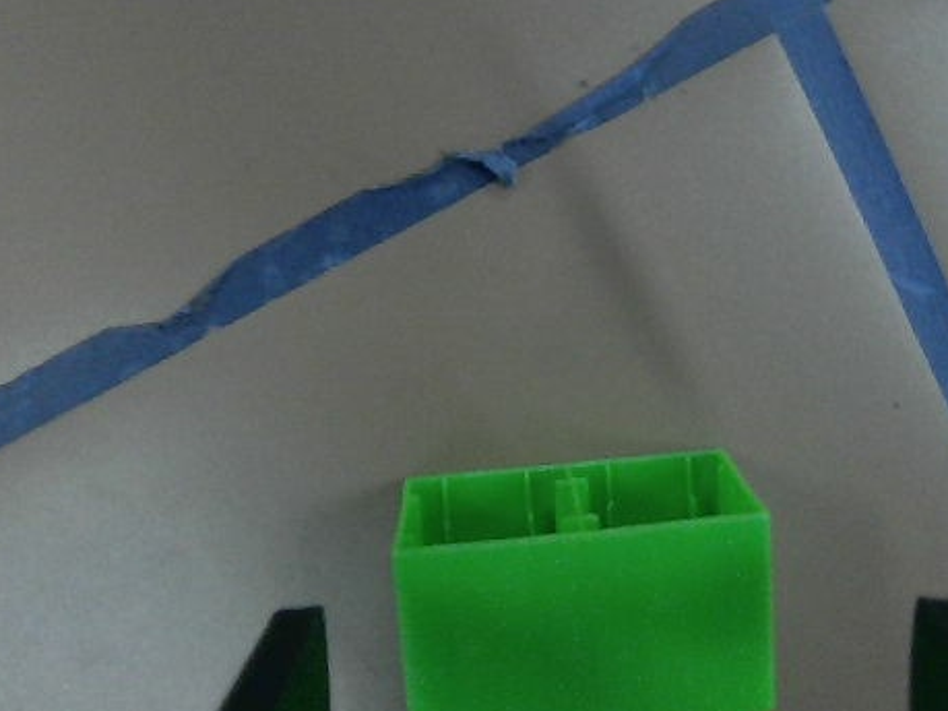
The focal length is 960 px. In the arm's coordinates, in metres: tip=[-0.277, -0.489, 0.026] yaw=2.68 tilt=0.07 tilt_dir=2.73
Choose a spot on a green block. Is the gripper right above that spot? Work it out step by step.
Green block: at (591, 598)
Going straight down, the gripper lands at: (613, 625)
Offset right in the picture ≈ -0.004 m
Offset up in the picture ≈ 0.006 m
Picture right, in the arm's axes = (cos(yaw), sin(yaw)) = (cos(2.68), sin(2.68)) = (-0.895, 0.445)
Picture up, in the arm's axes = (-sin(yaw), cos(yaw)) = (-0.445, -0.895)
Move = offset right × picture right + offset up × picture up = -0.004 × (-0.895, 0.445) + 0.006 × (-0.445, -0.895) = (0.001, -0.007) m
Goal = tip + move = (-0.277, -0.489) + (0.001, -0.007) = (-0.276, -0.496) m
Distance to move = √(0.001² + (-0.007)²) = 0.007 m
Lined up (within 0.02 m)? 0.007 < 0.02, so yes
